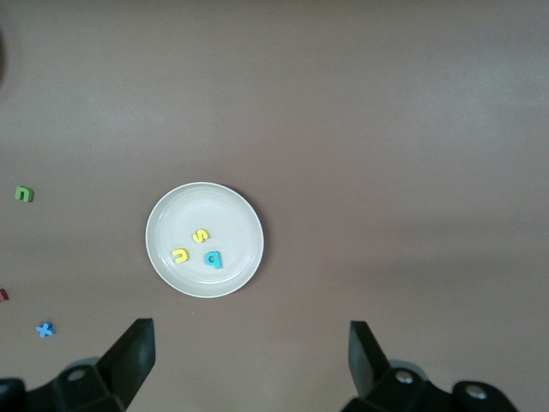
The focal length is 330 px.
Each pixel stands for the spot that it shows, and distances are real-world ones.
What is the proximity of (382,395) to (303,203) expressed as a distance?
468mm

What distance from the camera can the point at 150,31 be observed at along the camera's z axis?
529 millimetres

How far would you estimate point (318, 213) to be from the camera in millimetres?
561

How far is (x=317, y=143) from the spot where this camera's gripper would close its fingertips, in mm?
422

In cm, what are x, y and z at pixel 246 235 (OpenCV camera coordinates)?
(-5.1, 4.8, 56.5)

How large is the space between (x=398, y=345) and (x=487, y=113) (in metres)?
0.420

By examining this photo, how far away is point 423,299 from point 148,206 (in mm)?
503

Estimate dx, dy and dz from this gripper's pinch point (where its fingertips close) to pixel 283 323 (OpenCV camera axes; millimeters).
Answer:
(23, 147, 429)

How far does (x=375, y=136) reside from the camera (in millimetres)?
540

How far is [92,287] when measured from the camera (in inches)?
23.52

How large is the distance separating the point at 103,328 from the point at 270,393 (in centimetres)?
33.3

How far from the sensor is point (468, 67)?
520mm

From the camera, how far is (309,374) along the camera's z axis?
1.988 feet

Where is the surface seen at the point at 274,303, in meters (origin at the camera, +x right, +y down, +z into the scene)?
(-0.005, 0.170, 0.588)

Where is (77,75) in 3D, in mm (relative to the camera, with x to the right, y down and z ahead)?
(-329, -219, 543)

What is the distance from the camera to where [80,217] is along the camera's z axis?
0.579m

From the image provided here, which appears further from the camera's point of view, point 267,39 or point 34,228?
point 34,228

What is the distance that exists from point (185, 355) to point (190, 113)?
434mm

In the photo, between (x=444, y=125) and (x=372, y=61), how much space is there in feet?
0.511

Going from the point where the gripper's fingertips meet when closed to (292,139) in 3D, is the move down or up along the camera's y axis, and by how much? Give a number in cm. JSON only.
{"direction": "up", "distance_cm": 17.1}

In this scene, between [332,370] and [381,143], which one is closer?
[381,143]

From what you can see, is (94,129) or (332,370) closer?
(94,129)

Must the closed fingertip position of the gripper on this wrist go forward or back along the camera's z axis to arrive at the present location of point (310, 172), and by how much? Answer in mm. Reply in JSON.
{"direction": "forward", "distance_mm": 388}

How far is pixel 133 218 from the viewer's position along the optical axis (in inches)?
22.65

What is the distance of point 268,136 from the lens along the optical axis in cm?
54.6
